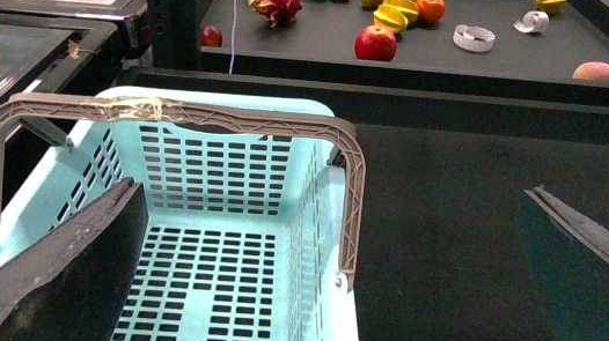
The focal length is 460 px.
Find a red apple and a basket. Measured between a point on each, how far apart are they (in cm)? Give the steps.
Red apple: at (375, 44), depth: about 107.6 cm
Basket: at (242, 296), depth: about 55.8 cm
Offset across the image: about 46.2 cm
Depth offset = 107.6 - 55.8 = 51.8 cm
Straight-line distance = sqrt(offset across the image^2 + depth offset^2) = sqrt(46.2^2 + 51.8^2) = 69.4 cm
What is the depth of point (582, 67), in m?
1.051
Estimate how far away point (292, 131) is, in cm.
33.4
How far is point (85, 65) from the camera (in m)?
0.710
